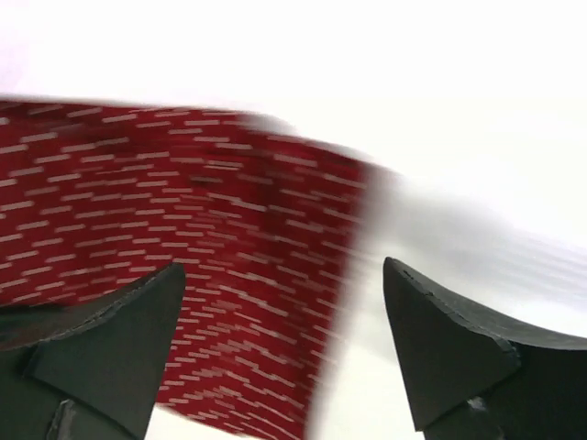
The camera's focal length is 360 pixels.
Q: Relative to the camera, is the point at <19, 418> farther off than the dotted cloth @ <138, 202>? (Y/N)
A: N
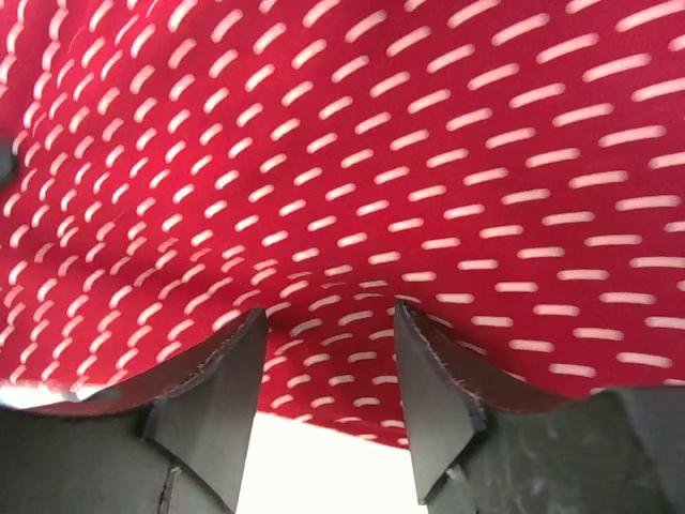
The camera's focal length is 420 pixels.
Q: Relative to the camera, is the point at <522, 359> farther off than the point at <46, 60>? (Y/N)
A: N
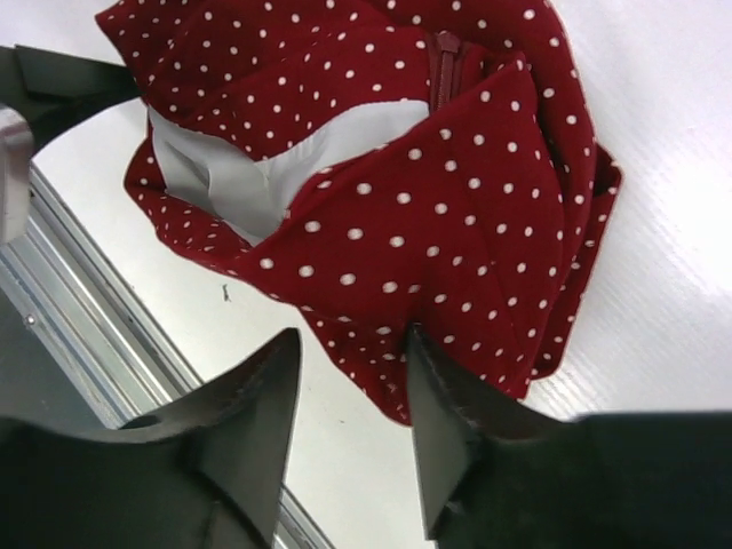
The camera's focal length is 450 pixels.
Q: Relative to the camera, is the hem @ <384, 156> farther off than the point at <204, 72>? (Y/N)
A: N
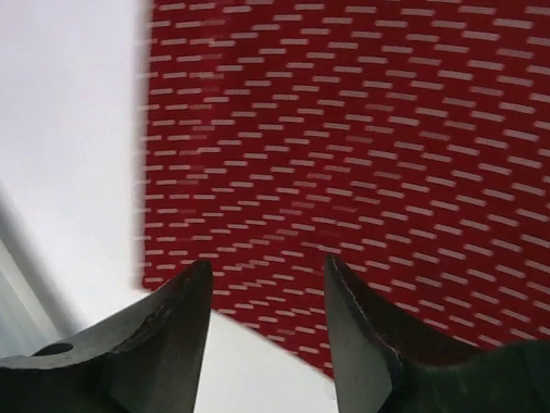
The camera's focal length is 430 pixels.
Q: Relative to the camera, is the point at <476, 84> farther off than the point at <358, 173>? (Y/N)
A: N
